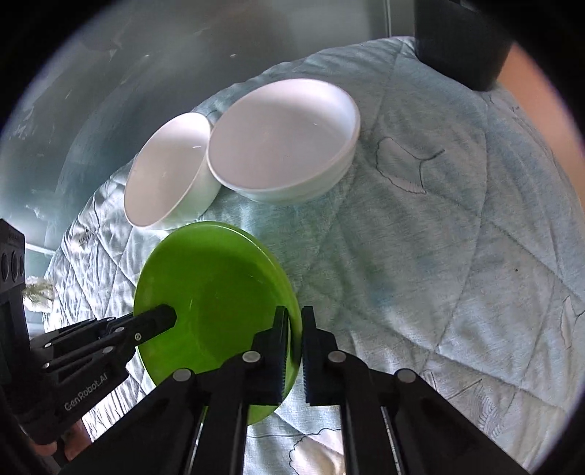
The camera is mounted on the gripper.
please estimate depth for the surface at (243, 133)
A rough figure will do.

15 cm.

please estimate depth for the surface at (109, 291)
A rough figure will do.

22 cm.

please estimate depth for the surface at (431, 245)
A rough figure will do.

13 cm.

